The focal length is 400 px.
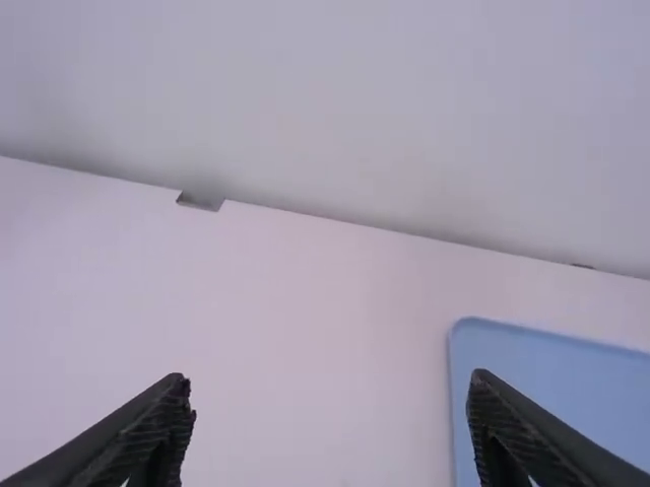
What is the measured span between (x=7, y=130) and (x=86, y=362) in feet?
1.483

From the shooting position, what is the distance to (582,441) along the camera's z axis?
0.061m

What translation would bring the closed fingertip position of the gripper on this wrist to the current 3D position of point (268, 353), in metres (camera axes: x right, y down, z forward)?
(-0.062, 0.077, 0.327)

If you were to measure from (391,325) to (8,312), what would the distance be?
416mm

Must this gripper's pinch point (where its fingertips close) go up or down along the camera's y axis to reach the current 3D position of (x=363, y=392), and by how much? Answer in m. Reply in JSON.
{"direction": "down", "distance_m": 0.111}

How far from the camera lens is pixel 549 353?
17.97 inches

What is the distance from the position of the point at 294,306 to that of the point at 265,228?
13.7cm

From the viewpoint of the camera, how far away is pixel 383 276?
0.518 meters

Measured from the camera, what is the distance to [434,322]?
0.475m

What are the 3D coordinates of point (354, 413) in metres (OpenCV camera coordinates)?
(0.028, 0.161, 0.387)

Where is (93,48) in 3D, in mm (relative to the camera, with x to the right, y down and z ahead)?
(-295, -254, 500)

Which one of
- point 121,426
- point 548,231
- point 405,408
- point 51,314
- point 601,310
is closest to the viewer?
point 121,426

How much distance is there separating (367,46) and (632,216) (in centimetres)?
41.3

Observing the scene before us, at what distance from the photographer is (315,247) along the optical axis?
54.1cm

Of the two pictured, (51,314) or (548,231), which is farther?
(548,231)

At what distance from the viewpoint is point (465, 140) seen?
0.497 m

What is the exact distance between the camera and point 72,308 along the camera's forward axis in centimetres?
43.0

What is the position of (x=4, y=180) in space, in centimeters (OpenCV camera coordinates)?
(-45.8, -9.7, 56.1)

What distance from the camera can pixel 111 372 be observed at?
0.387 metres

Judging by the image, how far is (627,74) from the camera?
414mm

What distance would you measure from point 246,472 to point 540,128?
1.589 ft

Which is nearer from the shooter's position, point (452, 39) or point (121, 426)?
point (121, 426)

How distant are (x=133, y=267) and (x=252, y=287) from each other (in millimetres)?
146

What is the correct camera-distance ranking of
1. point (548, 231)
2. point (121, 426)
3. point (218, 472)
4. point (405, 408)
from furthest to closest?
point (548, 231) > point (405, 408) > point (218, 472) > point (121, 426)

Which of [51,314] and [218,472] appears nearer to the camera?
[218,472]

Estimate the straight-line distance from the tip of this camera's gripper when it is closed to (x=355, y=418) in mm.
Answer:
317

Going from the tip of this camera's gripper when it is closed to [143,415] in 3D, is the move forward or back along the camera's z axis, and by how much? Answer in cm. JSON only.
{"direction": "back", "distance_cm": 2.2}
